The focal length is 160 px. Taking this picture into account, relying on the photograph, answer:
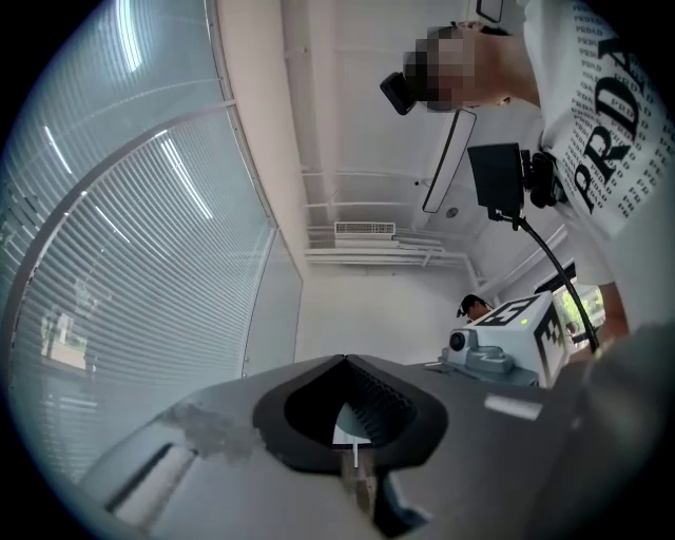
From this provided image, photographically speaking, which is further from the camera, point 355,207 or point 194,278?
point 355,207

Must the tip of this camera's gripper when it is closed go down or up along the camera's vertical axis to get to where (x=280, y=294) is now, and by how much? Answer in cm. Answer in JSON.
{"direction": "down", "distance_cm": 18.3}

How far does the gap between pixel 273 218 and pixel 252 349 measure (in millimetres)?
979

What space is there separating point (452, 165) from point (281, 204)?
170.7 cm

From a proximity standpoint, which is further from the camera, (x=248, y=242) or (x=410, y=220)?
(x=410, y=220)

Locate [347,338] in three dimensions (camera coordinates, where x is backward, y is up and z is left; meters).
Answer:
(-2.091, -0.937, -0.101)

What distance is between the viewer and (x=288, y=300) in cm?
169.6

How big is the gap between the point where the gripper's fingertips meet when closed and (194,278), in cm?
70.0

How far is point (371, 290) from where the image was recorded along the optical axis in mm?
2449

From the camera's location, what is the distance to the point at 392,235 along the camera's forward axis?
1.97 meters

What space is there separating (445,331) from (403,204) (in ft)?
6.75

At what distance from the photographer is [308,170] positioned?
63.97 inches

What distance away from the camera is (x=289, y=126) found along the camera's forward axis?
1146 millimetres

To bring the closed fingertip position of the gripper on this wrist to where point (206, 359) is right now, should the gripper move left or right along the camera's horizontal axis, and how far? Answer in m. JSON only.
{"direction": "left", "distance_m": 0.610}

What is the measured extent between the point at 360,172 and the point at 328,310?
1840 mm

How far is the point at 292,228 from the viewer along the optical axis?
64.21 inches

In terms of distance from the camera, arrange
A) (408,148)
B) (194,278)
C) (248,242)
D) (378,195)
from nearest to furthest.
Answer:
1. (194,278)
2. (248,242)
3. (408,148)
4. (378,195)

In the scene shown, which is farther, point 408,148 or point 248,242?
point 408,148

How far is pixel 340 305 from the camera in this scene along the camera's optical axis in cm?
229.9

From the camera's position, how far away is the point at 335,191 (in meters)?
1.86

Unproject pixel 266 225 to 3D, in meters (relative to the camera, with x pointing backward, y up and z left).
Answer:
(-1.094, 0.334, 0.547)

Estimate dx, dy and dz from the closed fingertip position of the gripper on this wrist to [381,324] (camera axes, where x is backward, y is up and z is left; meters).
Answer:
(-2.104, -0.738, -0.590)

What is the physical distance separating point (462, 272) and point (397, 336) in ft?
6.03

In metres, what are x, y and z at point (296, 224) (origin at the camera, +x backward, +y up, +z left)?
(-1.750, 0.528, 0.495)

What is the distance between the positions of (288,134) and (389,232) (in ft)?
5.12

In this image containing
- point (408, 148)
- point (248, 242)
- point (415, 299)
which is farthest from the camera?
point (415, 299)

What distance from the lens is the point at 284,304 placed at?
157.0 centimetres
